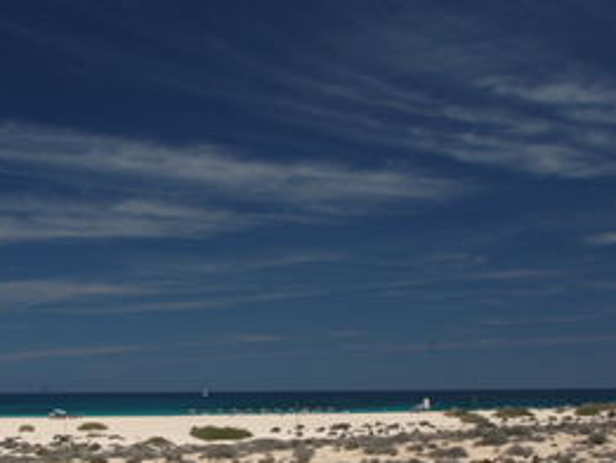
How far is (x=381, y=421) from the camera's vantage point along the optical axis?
61.2 meters

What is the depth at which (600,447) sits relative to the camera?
2899 cm

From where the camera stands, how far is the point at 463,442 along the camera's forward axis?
34380 millimetres

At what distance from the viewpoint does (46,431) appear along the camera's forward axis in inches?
2097

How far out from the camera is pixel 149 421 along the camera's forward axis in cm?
6487

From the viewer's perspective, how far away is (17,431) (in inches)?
2117

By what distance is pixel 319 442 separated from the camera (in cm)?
3779

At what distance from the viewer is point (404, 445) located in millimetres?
34772

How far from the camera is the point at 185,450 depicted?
3619cm
